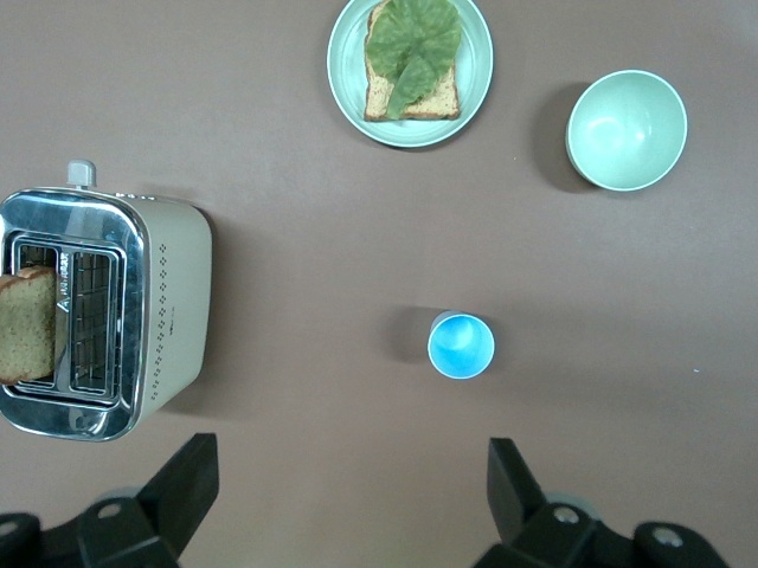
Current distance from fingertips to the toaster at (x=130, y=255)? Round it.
Distance is 14 inches.

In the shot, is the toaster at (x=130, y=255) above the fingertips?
Yes.

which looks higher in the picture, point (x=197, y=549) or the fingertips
In the picture, the fingertips appear higher than point (x=197, y=549).

